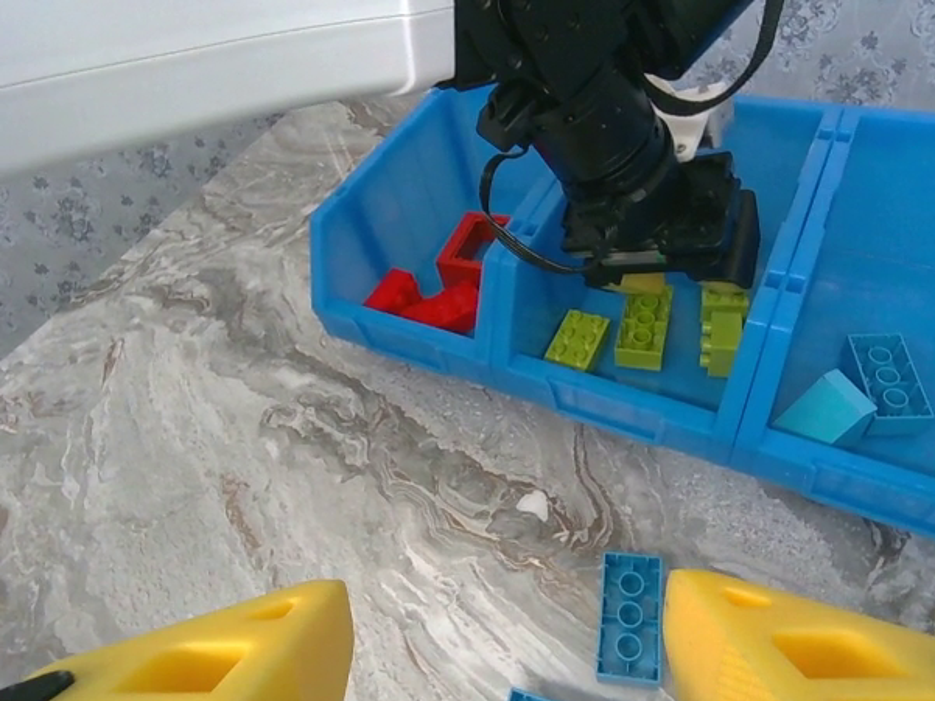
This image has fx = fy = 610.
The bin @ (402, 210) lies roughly forty-three centimetres from the fingertips.
